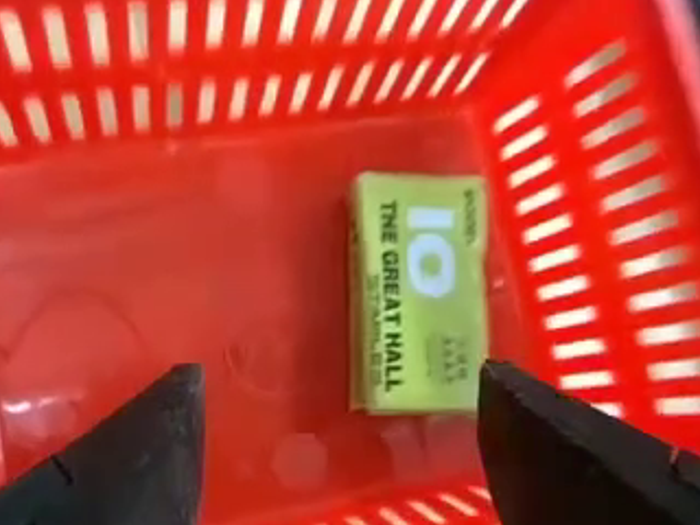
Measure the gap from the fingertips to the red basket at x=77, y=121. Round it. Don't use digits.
Eight centimetres
